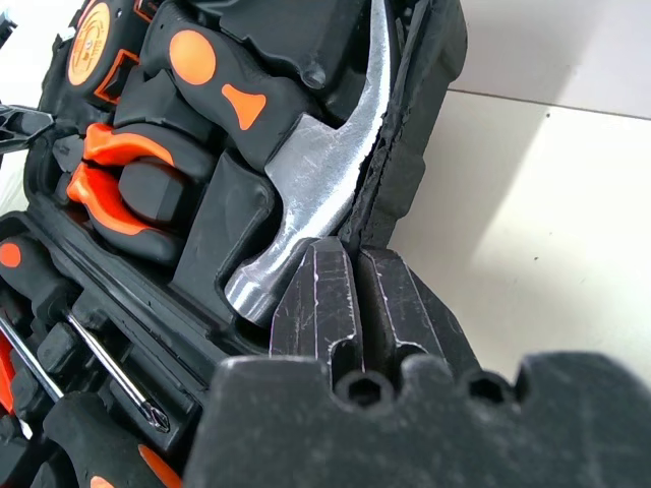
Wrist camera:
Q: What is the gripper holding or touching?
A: Holding nothing; maybe touching the hammer or case edge
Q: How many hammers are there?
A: There is one hammer.
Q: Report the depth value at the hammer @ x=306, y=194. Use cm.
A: 11.7 centimetres.
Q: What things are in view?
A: Toolbox, hammer, screwdrivers, orange-and-black handles, tape measure, gripper
